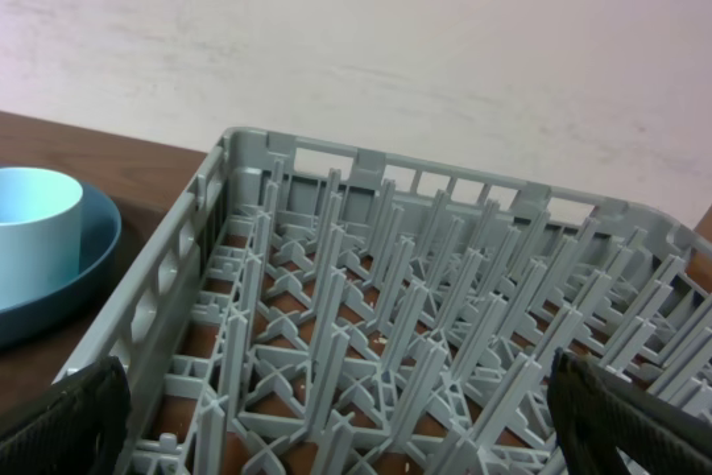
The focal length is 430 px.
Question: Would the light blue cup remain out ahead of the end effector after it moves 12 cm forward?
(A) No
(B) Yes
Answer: (B) Yes

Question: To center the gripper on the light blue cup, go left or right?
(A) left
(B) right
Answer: (A) left

